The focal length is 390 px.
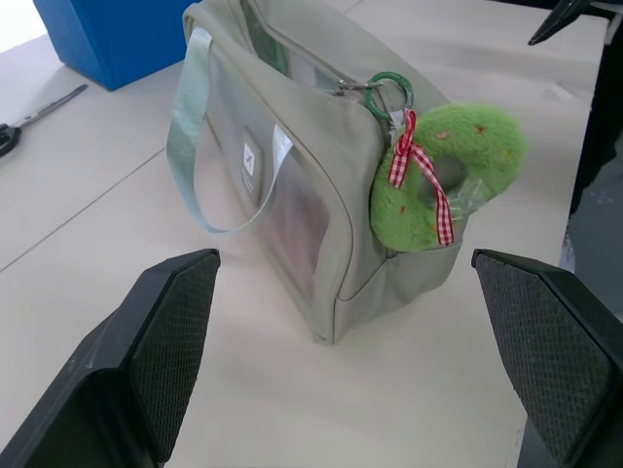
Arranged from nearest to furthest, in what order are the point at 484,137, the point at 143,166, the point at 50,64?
1. the point at 484,137
2. the point at 143,166
3. the point at 50,64

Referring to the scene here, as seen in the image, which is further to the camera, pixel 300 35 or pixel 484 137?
pixel 300 35

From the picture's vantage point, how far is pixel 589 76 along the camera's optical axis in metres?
0.496

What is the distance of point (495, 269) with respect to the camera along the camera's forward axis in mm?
91

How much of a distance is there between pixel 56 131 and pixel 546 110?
567mm

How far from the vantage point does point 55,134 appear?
431 mm

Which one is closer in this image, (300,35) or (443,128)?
(443,128)

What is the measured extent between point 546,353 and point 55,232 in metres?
0.375

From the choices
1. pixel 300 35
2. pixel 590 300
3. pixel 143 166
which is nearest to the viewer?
pixel 590 300

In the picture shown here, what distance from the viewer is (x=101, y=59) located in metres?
0.460

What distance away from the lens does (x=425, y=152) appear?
0.163m

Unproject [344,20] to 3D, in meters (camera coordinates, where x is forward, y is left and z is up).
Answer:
(0.234, -0.019, 0.133)

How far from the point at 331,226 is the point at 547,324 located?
0.123 meters

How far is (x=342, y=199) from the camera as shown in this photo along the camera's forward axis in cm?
17.2

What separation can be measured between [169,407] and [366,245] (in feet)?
0.442

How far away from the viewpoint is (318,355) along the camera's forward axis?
25.3cm

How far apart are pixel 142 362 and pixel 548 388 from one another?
0.073 m

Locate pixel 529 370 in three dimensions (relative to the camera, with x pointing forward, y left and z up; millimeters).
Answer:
(78, -44, -27)

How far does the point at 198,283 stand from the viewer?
0.086m

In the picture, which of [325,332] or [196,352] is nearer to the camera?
[196,352]

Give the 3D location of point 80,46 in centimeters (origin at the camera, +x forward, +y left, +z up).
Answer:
(46.2, 28.4, 23.3)

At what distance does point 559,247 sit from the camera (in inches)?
12.26

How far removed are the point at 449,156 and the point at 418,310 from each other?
0.137 m
